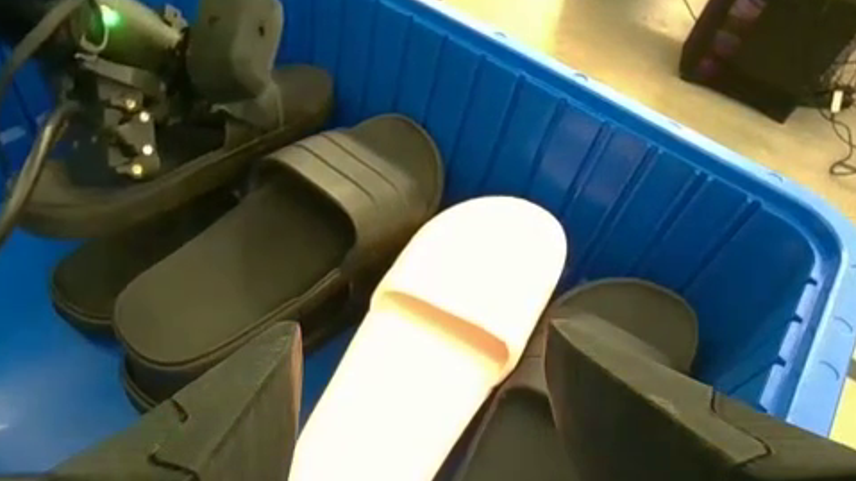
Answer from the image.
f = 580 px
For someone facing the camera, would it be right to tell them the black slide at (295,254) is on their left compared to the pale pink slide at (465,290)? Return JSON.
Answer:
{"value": "no"}
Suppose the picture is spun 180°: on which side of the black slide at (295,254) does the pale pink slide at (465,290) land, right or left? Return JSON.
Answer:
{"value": "left"}
